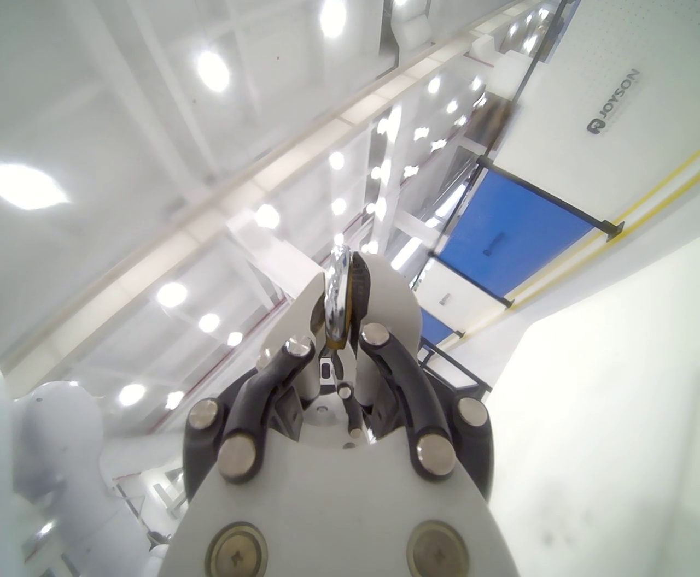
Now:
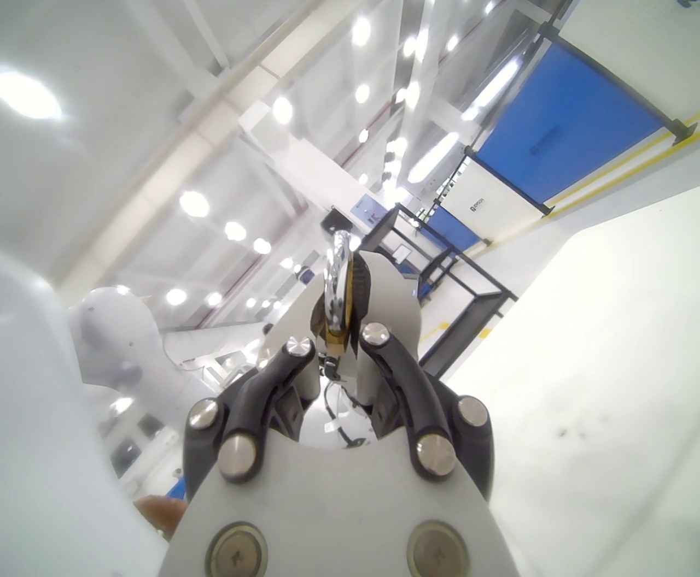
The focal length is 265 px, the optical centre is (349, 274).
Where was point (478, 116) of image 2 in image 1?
[438, 225]
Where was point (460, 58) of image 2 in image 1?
[417, 182]
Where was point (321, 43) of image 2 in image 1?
[304, 167]
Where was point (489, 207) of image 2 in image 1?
[456, 301]
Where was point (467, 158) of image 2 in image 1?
[431, 259]
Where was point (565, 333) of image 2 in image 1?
[537, 424]
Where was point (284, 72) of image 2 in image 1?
[271, 187]
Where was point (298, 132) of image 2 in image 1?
[281, 235]
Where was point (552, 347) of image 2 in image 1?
[528, 441]
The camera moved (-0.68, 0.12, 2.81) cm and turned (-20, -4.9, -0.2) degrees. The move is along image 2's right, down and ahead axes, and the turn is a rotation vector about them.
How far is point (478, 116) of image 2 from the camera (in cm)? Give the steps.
Same point in image 1: (438, 225)
Lens distortion: small
Corrected for the turn = (438, 225) rotated by (20, 4.9, 0.2) degrees = (480, 114)
Disparity in x = 480 - 478 = 2 px, too small to triangulate
Estimated depth ~ 506.9 cm
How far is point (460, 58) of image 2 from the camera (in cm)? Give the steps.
Same point in image 1: (417, 182)
Lens distortion: too large to triangulate
Estimated depth ~ 440.5 cm
